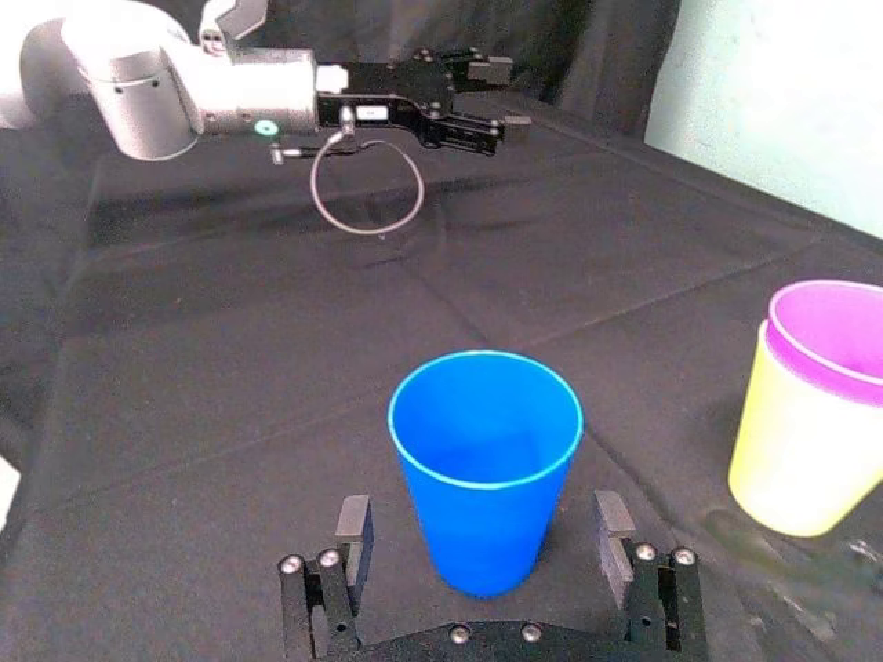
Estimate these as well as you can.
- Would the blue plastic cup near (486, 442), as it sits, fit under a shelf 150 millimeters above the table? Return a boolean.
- true
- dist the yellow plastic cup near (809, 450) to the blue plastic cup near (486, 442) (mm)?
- about 120 millimeters
